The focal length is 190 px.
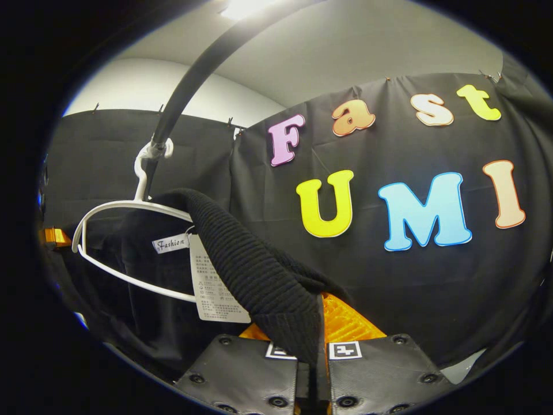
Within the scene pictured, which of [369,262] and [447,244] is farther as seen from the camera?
[369,262]

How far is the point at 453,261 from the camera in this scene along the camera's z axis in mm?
388

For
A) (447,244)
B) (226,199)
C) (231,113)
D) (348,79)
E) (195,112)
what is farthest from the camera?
(231,113)

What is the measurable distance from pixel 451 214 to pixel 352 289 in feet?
1.72

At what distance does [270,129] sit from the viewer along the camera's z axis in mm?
1115

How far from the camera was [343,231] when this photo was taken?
0.71 m

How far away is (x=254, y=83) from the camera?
6.551ft

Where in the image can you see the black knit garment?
[253, 276]

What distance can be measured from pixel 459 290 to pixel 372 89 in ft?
3.77

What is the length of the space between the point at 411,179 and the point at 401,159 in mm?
105

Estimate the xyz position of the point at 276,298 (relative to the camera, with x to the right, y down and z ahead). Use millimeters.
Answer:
(-2, 49, 78)

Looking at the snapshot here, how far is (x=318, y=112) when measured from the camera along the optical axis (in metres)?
0.90

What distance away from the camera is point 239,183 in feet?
3.66

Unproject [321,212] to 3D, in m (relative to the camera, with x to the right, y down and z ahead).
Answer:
(0.199, 0.028, 0.803)

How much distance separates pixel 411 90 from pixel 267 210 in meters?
1.08

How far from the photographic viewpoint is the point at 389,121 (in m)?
0.62

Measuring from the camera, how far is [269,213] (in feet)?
3.37

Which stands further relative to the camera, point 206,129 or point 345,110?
point 206,129
